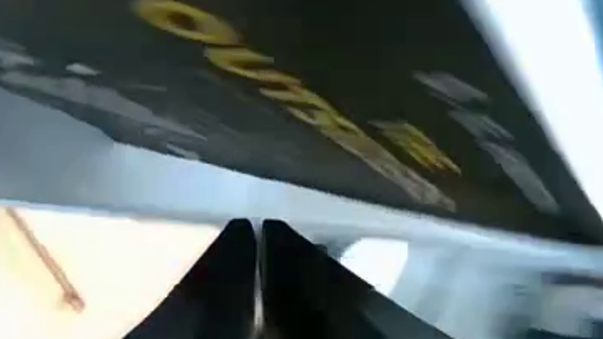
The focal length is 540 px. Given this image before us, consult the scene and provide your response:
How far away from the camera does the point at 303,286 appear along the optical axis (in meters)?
0.077

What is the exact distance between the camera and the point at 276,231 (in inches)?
3.88

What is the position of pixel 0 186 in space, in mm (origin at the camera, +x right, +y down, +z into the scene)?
(-124, 7, 208)

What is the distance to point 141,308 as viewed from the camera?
28.8 cm

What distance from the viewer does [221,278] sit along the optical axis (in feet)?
0.254

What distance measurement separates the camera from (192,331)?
62mm

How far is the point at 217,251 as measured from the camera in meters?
0.088

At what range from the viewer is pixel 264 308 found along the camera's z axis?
0.096 metres

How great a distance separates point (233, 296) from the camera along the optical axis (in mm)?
73

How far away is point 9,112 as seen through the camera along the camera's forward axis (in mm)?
210
